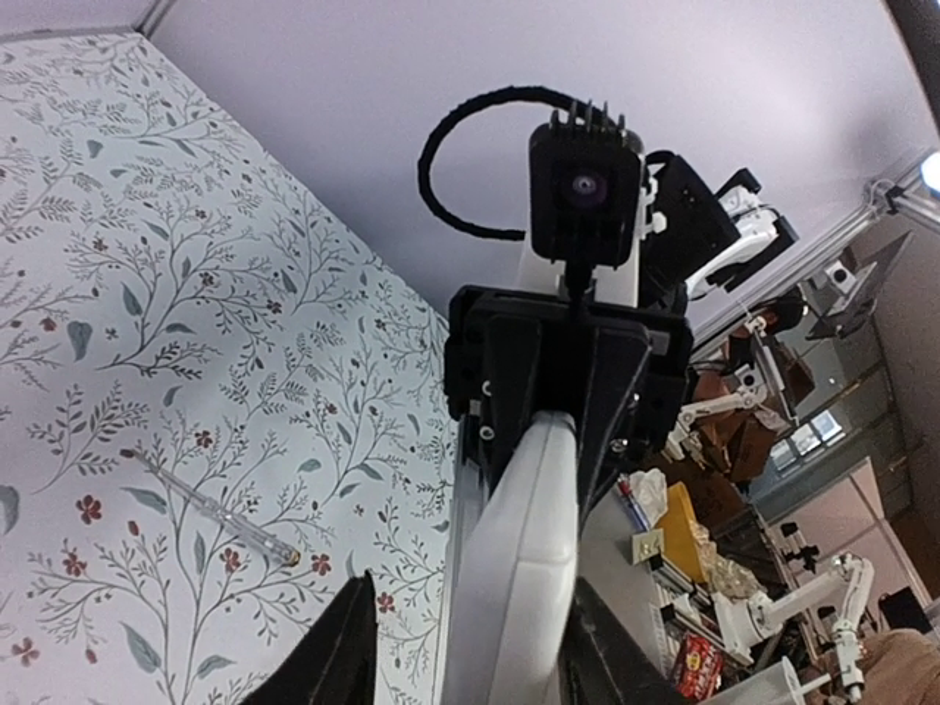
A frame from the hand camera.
To center the detached white battery cover @ (514, 591) on the tool axis, the gripper moves 1 cm right and 3 cm up.
